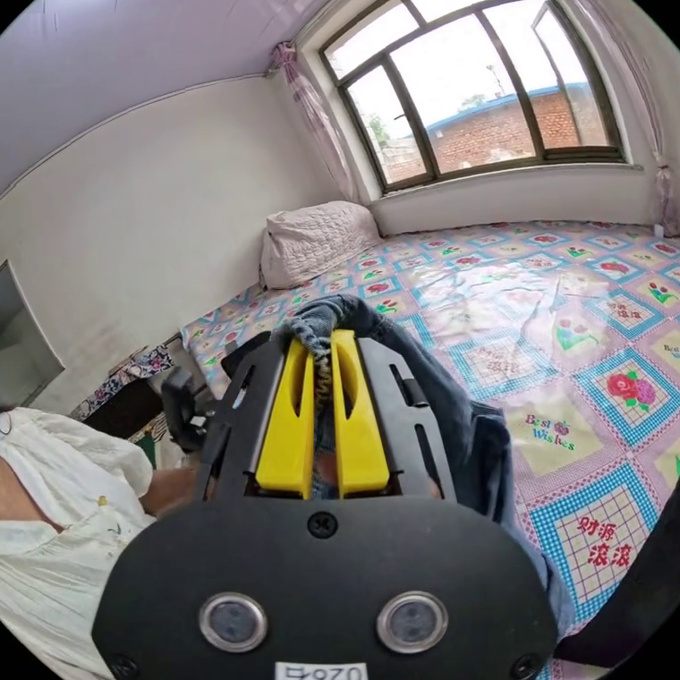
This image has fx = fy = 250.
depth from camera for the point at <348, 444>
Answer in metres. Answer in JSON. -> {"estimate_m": 0.07}
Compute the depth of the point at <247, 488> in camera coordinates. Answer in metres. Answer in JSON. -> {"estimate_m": 0.06}
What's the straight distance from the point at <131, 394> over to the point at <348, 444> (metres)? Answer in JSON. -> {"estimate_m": 2.33}
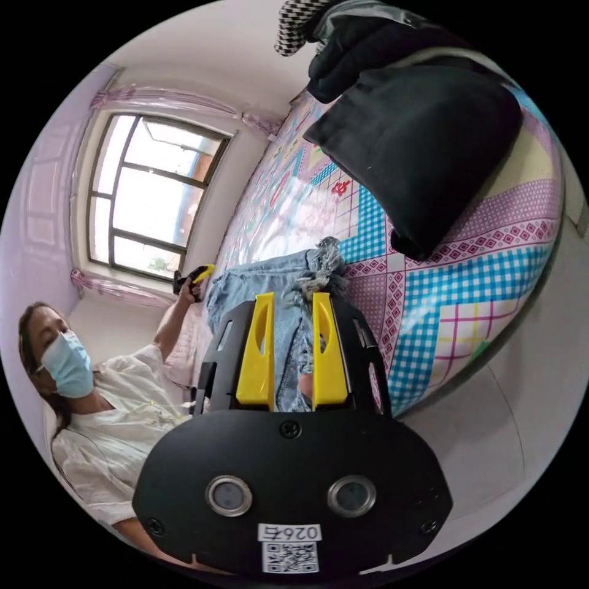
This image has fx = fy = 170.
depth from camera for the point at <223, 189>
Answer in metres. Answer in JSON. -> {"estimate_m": 1.47}
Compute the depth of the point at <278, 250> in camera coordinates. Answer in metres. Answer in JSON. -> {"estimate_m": 0.36}
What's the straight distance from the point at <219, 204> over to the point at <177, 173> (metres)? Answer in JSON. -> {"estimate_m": 0.65}
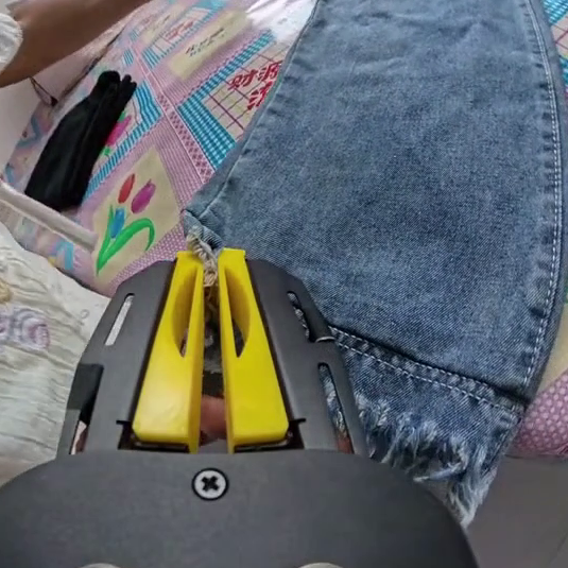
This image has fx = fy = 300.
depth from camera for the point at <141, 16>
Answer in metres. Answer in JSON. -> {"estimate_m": 0.84}
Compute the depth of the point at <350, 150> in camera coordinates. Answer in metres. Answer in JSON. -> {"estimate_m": 0.20}
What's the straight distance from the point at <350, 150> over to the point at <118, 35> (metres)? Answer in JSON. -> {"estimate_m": 1.51}
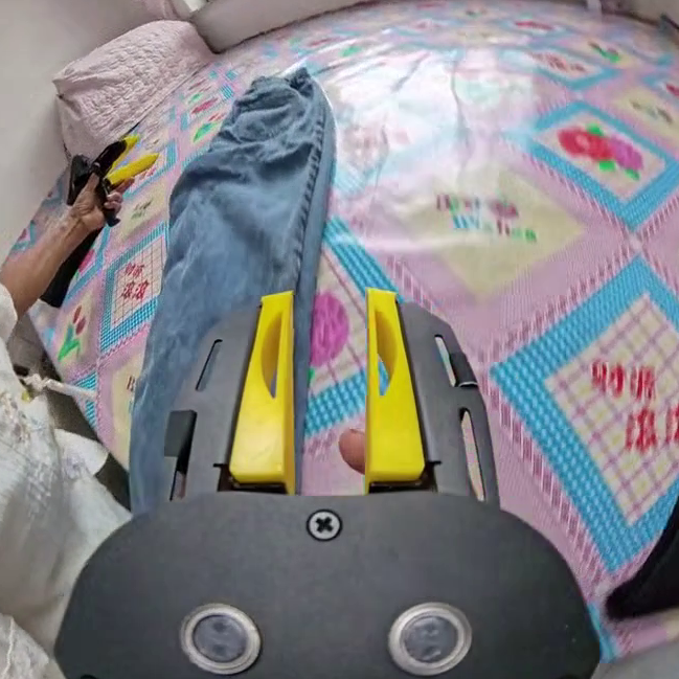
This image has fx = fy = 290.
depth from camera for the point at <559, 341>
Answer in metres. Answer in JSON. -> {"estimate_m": 0.22}
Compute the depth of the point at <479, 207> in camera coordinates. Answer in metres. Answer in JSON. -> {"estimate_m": 0.29}
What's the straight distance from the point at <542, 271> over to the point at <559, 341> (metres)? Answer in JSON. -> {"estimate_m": 0.07}
